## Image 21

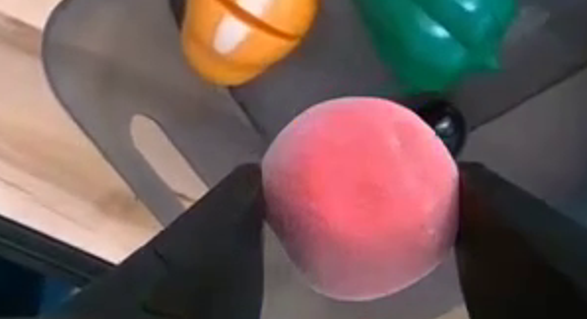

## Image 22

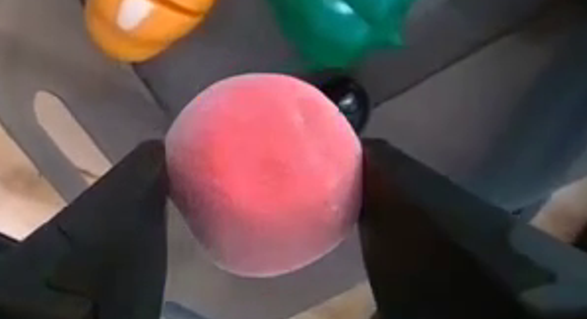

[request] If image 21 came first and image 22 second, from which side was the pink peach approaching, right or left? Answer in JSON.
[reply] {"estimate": "right"}
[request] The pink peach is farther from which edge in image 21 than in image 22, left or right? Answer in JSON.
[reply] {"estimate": "left"}
